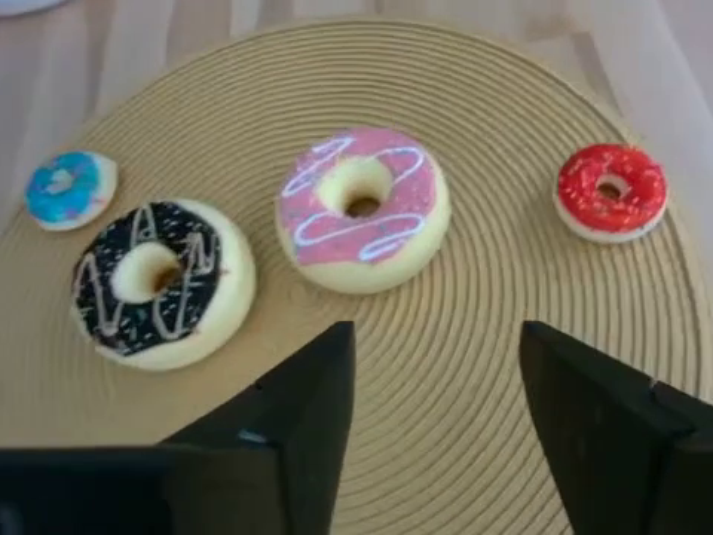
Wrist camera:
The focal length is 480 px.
[request] Cutting the photo along a vertical line between the pink donut at x=360, y=254 and the red donut at x=609, y=187, which half, left or right, would the pink donut at x=360, y=254 end up in?
[reply] Left.
[request] Printed on a clear overhead transparency and flipped over, which side of the red donut at x=609, y=187 would the pink donut at x=360, y=254 show up on, right or left?
[reply] Right.
